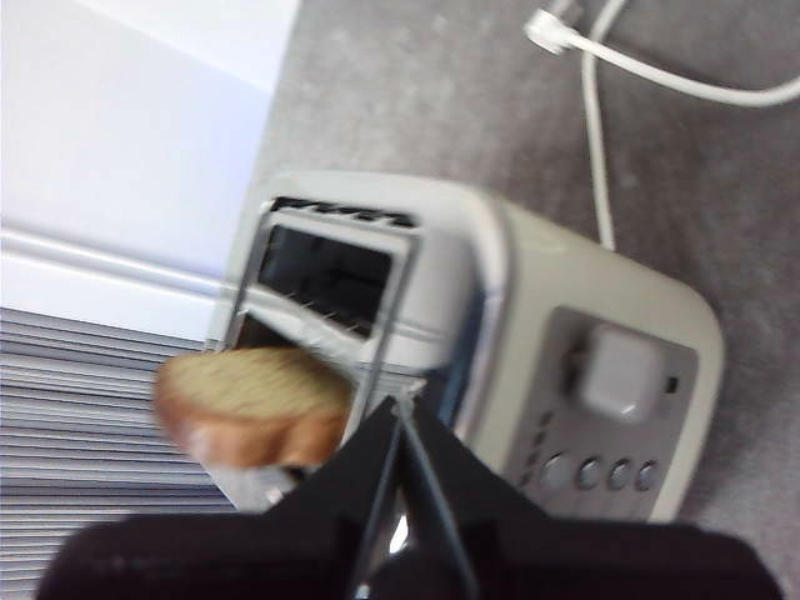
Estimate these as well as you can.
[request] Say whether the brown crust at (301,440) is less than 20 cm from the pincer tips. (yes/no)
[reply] Yes.
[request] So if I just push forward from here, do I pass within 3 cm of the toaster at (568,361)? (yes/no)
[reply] No.
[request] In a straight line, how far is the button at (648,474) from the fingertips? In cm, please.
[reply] 16.7
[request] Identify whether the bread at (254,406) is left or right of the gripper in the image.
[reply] left
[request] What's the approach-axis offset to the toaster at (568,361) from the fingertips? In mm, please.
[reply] 73
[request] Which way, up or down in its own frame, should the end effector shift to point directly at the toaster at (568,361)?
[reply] down
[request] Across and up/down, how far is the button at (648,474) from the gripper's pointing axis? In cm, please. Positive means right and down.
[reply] (10.3, 8.8)
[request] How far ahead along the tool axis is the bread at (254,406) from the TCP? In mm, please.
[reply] 98
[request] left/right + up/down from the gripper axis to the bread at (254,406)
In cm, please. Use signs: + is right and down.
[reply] (-6.5, 5.5)
